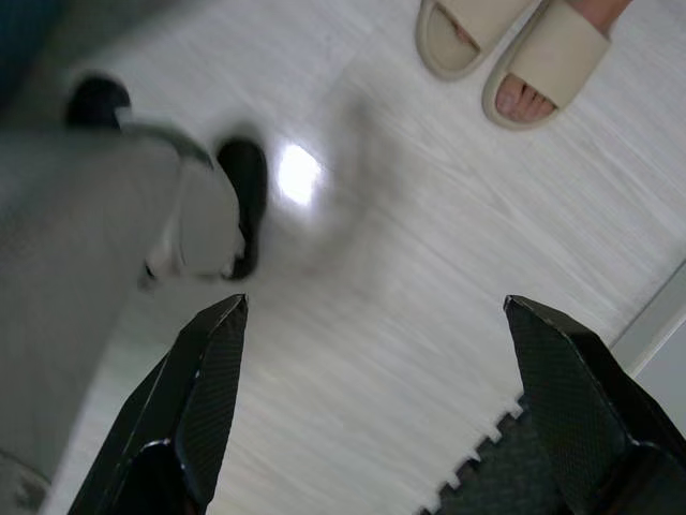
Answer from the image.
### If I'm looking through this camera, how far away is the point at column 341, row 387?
25.7 in.

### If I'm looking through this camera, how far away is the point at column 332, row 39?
21.5 in.

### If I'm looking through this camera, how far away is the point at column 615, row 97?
22.5 in.

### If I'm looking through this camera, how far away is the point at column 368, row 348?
25.3 in.

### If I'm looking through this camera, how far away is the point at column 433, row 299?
24.8 in.

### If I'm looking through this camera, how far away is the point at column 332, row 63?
21.8 in.

